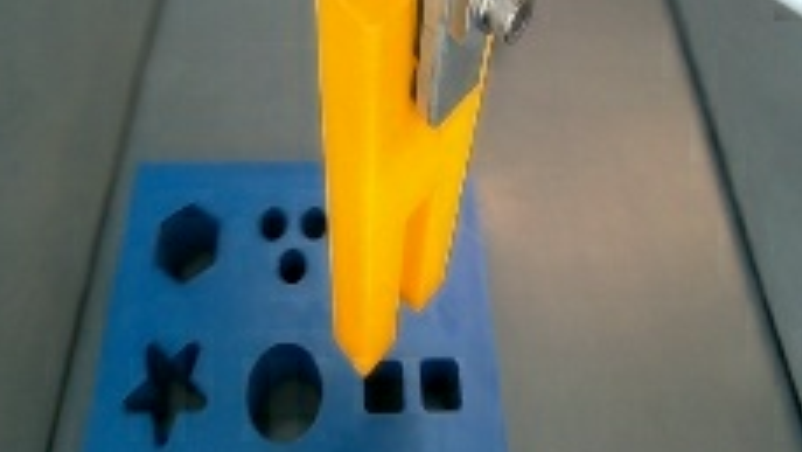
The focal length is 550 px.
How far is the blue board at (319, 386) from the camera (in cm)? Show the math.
Actual size ≈ 22.6 cm
Edges: (98, 384), (498, 389)
Apparent size = √((498 - 98)² + (389 - 384)²) = 400 px
Depth = focal length × actual size / apparent size = 550 × 22.6 / 400 = 31.1 cm
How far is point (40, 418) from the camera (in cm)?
33.3
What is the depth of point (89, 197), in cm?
39.5
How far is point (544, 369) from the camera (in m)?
0.371
